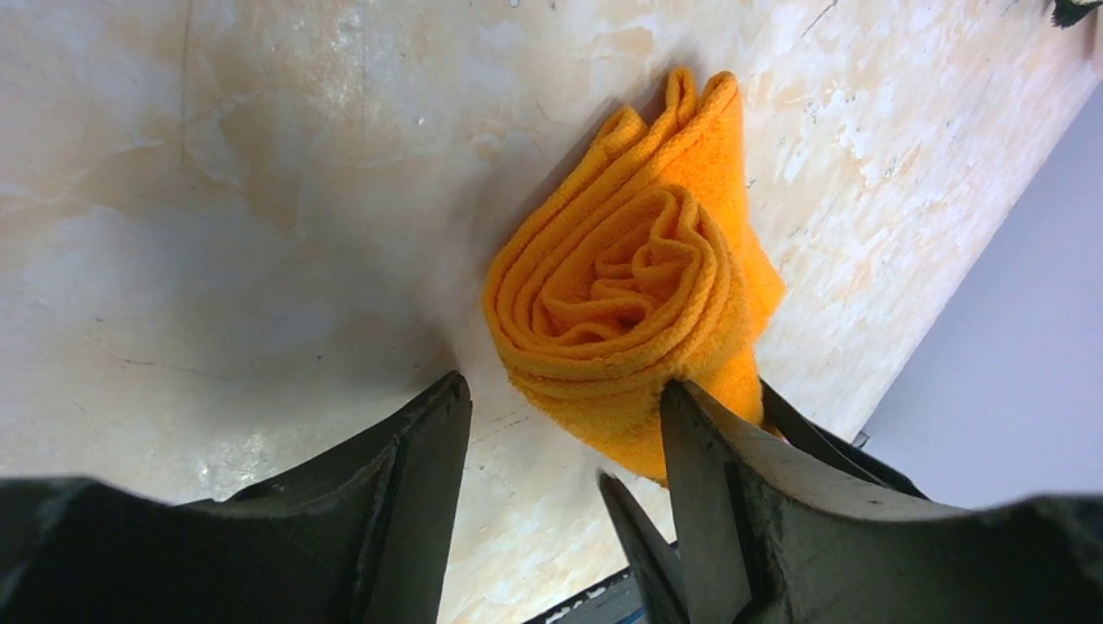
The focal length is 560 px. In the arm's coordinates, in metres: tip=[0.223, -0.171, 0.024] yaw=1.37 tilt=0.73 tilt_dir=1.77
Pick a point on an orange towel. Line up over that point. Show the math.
Orange towel: at (634, 291)
Where the gripper would land: (560, 384)
Error right in the image ~ 0.014 m
Error up in the image ~ 0.028 m
Image right, in the arm's axes = (cos(yaw), sin(yaw)) = (cos(1.37), sin(1.37)) = (0.199, 0.980)
Image up, in the arm's axes = (-sin(yaw), cos(yaw)) = (-0.980, 0.199)
Move = error right * image right + error up * image up = 0.014 * (0.199, 0.980) + 0.028 * (-0.980, 0.199) = (-0.025, 0.019) m
New position = tip + move = (0.223, -0.171) + (-0.025, 0.019) = (0.198, -0.152) m
Distance to move = sqrt((-0.025)**2 + 0.019**2) = 0.031 m
Lined up before moving (within 0.02 m)? 0.031 >= 0.02, so no
